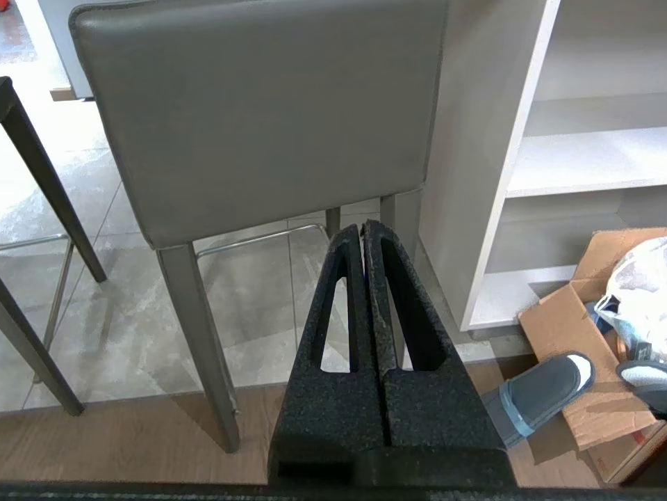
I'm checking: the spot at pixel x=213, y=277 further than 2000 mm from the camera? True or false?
False.
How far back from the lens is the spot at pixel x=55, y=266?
About 1274 mm.
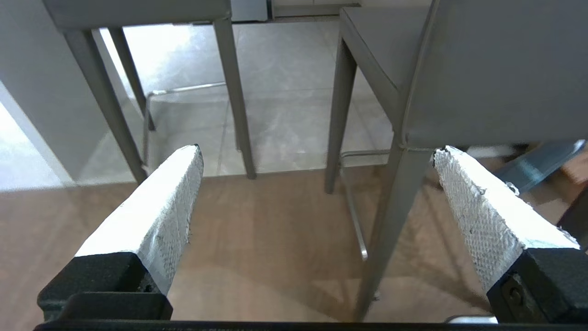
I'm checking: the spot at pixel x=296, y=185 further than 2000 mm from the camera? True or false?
False.
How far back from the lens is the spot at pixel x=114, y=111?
About 771 mm.
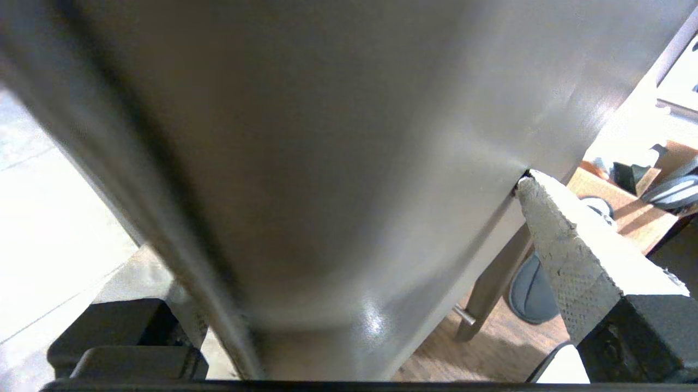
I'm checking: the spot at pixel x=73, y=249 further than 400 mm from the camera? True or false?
True.
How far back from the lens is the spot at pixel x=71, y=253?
About 876 mm.
